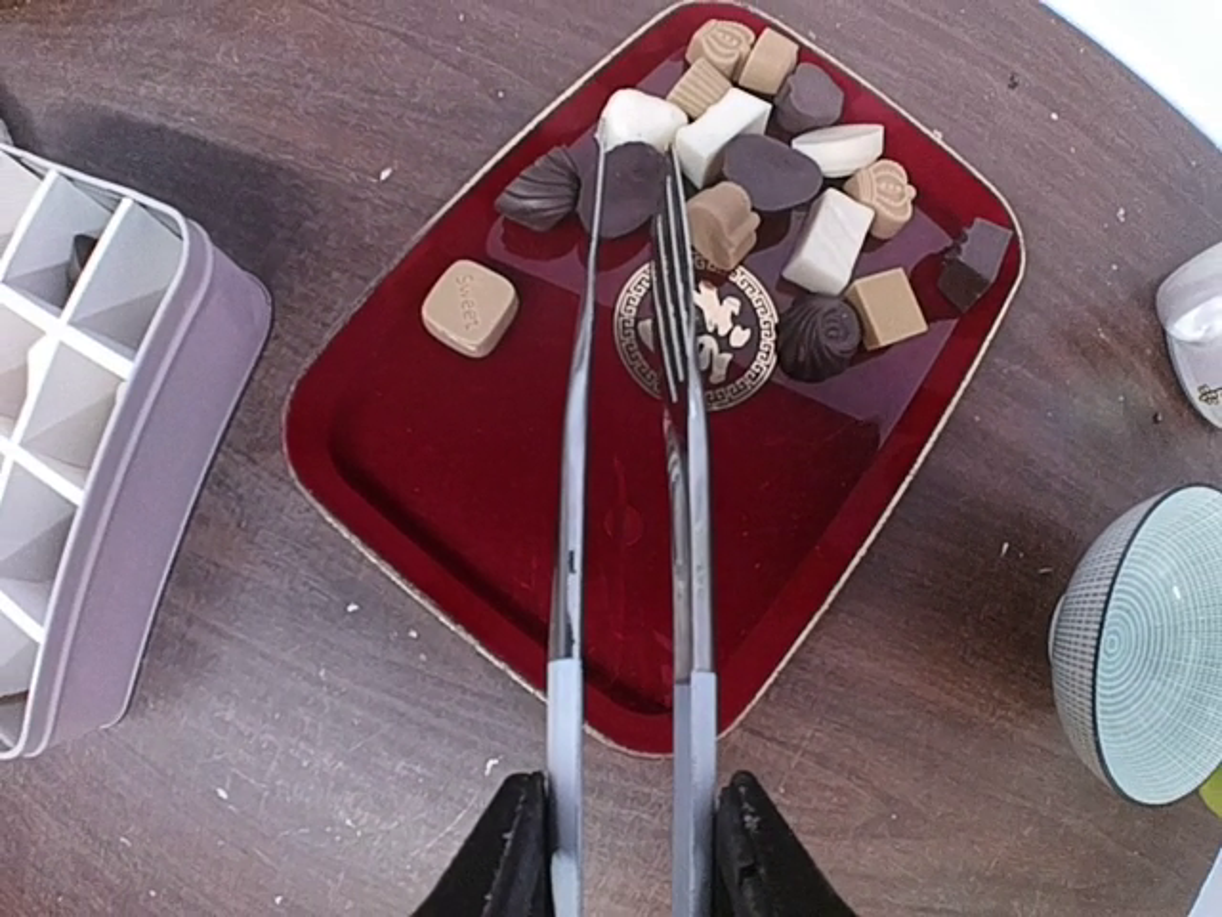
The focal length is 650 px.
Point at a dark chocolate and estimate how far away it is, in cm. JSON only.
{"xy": [821, 325], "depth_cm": 19.5}
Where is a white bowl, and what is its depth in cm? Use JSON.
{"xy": [1135, 640], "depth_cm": 19.6}
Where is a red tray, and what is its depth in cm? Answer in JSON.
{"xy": [426, 447], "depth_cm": 19.7}
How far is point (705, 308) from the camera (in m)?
0.21
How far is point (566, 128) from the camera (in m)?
0.20
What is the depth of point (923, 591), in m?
0.21
